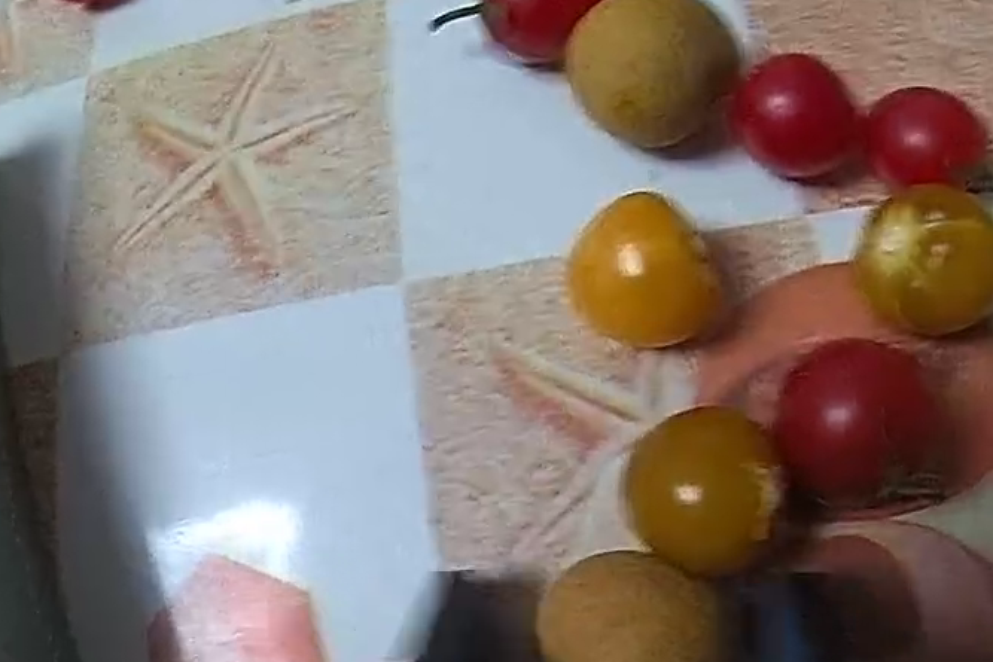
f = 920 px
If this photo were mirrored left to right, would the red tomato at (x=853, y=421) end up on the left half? yes
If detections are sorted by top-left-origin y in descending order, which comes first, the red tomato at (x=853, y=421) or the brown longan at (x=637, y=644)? the brown longan
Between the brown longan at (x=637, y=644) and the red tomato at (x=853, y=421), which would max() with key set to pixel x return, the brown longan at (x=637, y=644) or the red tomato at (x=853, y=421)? the red tomato
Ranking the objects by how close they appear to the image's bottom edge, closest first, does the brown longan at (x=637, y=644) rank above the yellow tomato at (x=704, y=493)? yes
